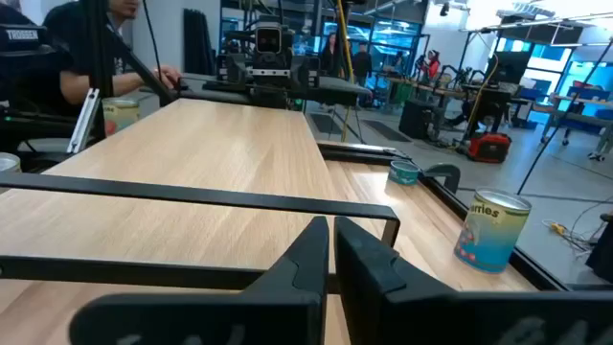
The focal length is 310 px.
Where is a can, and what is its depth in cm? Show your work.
Position in the image: (499, 212)
Endpoints: (477, 267), (506, 193)
Apparent span = √((506 − 477)² + (267 − 193)²) = 79 px
Actual span ≈ 10.6 cm
Depth = focal length × actual span ÷ apparent span = 310 × 10.6 ÷ 79 = 41.6 cm
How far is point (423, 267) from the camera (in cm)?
40.8
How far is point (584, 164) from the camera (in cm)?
482.6
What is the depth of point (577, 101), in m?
4.831
